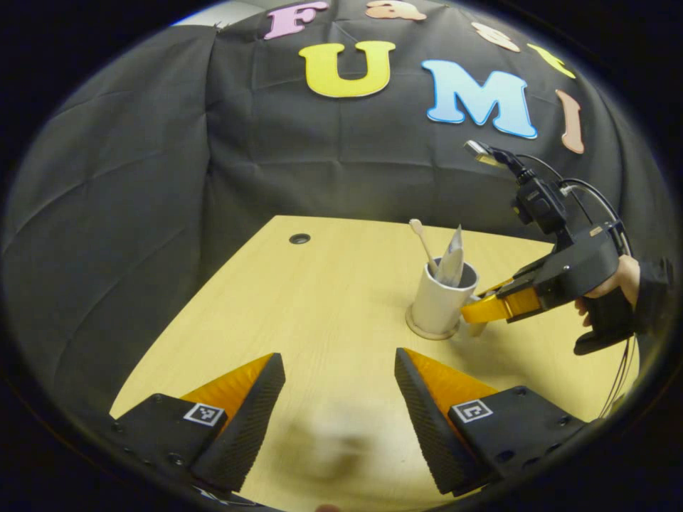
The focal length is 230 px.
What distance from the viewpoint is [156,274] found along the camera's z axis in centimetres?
65.8

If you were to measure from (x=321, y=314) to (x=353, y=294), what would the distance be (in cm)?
8.1

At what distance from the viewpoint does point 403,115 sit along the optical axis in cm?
59.1

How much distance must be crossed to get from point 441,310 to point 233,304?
36.5 cm

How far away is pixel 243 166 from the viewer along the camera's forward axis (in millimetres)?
771

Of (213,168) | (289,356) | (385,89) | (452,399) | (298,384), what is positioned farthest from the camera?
(213,168)

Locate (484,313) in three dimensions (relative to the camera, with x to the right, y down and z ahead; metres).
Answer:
(0.176, 0.079, 0.232)

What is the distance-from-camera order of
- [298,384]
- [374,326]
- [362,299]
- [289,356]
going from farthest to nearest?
[362,299] → [374,326] → [289,356] → [298,384]

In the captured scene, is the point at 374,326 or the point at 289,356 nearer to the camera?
the point at 289,356

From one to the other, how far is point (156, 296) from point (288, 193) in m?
0.700

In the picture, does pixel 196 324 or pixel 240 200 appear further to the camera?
pixel 240 200

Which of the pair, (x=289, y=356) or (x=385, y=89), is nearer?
(x=289, y=356)

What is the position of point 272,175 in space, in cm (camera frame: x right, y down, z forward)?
(-25.3, -34.1, 76.9)

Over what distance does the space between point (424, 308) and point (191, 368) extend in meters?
0.380

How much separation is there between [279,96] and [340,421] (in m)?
1.021

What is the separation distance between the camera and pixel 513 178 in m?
0.581

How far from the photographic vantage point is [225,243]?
0.936 meters

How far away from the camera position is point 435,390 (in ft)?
0.291

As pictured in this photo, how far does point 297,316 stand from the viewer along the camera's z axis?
0.374 metres

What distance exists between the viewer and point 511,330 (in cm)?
31.7

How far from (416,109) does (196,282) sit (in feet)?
3.860

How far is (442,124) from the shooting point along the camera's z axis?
571mm

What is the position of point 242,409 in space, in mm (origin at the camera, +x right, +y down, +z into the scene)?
(-43, 77, 71)
